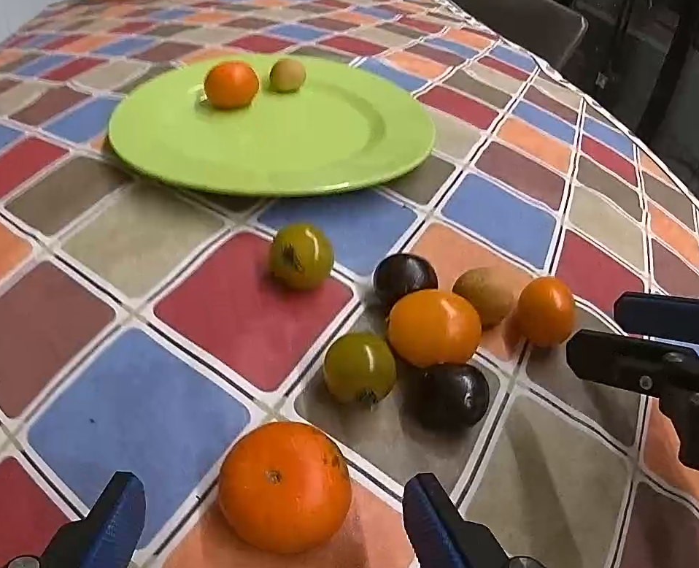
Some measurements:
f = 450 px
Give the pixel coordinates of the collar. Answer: I can't tell, because I don't see any collar.
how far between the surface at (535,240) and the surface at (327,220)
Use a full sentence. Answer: A straight line from the surface at (535,240) to the surface at (327,220) would be 131 millimetres long.
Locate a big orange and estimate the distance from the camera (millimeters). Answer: (284,486), 113 millimetres
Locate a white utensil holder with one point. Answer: I can't answer that: there isn't a white utensil holder in the photo.
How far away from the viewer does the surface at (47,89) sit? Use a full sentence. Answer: From the viewpoint of this photo, the surface at (47,89) is 358 millimetres away.
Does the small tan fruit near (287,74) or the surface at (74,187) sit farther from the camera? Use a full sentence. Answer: Between the small tan fruit near (287,74) and the surface at (74,187), the object deeper in the scene is the small tan fruit near (287,74).
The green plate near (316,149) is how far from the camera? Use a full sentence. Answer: The z-distance from the camera to the green plate near (316,149) is 286 millimetres.
